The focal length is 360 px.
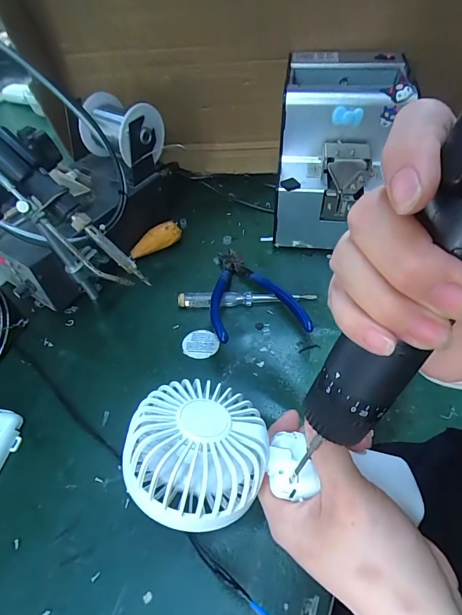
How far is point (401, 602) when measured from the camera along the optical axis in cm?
17.1

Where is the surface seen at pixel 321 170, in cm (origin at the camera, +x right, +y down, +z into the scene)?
(9.3, -14.1, 37.6)

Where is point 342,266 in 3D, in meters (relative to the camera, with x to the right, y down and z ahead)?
(0.044, -0.016, 0.145)

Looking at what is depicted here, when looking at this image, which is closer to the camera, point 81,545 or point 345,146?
point 81,545

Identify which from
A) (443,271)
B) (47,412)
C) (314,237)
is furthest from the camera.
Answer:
(314,237)

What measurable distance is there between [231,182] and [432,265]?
1.359 ft

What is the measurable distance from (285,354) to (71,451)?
19.9 cm

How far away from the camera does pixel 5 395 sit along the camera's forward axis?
327mm

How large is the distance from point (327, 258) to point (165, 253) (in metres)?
0.188

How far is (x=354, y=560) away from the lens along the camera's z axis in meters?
0.181

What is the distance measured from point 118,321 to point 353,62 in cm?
37.4

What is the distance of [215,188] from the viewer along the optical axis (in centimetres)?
48.7

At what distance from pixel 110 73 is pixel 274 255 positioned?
0.942 feet

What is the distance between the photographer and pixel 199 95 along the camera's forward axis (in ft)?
1.516

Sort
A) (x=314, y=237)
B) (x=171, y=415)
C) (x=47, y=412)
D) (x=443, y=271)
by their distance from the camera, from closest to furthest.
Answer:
(x=443, y=271) → (x=171, y=415) → (x=47, y=412) → (x=314, y=237)

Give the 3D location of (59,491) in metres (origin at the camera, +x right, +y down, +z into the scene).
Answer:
(-0.129, 0.139, 0.274)

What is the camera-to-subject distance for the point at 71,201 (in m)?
0.248

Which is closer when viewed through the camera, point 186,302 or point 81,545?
point 81,545

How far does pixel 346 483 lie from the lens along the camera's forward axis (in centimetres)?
19.9

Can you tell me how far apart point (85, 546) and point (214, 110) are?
49.1cm

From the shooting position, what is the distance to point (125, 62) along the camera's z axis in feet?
1.377

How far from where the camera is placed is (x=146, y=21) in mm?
410

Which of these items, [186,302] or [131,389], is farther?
[186,302]
